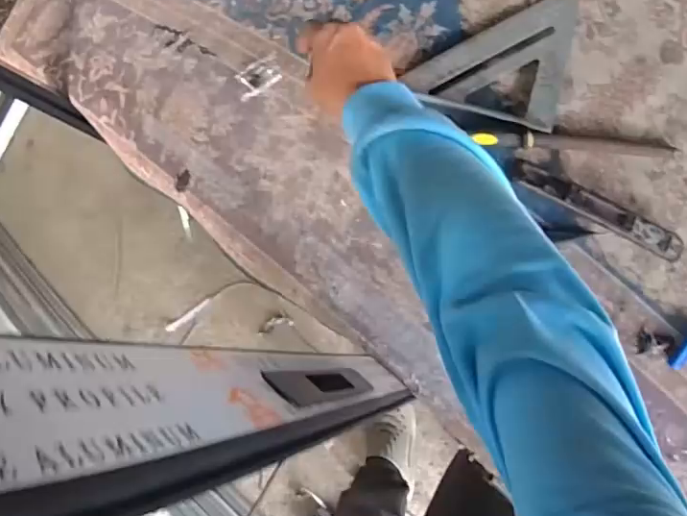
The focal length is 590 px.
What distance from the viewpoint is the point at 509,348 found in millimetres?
318

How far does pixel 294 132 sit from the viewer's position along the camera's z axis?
0.651m

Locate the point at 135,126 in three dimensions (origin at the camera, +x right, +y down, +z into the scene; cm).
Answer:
(-26.8, -17.6, 72.9)

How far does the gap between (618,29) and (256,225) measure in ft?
1.507

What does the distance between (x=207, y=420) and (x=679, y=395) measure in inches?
19.45

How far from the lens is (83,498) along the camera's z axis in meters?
0.125

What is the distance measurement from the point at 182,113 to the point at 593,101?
48.0 centimetres

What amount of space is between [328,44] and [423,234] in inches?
8.70

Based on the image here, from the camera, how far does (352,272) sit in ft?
2.044

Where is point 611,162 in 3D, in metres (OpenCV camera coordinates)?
(0.269, -0.098, 0.542)

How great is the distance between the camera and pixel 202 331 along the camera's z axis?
1.522 meters

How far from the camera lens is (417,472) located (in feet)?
4.248

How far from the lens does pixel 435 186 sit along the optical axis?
41.6 centimetres

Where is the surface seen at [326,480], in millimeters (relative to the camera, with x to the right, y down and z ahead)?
(-36, 575, 1460)

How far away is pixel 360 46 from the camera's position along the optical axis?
52.5cm

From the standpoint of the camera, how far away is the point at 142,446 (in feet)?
0.493
